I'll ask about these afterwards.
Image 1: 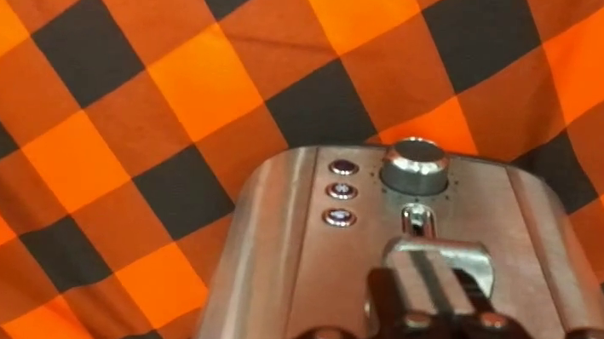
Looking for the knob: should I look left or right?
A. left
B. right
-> B
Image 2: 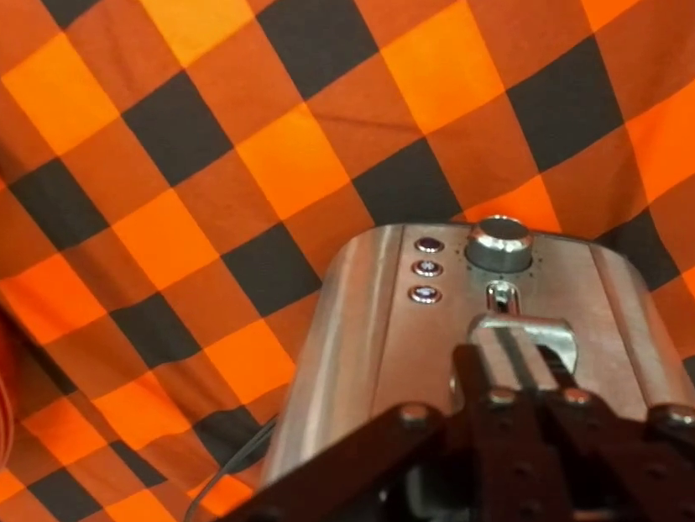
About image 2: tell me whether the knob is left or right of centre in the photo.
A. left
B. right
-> B
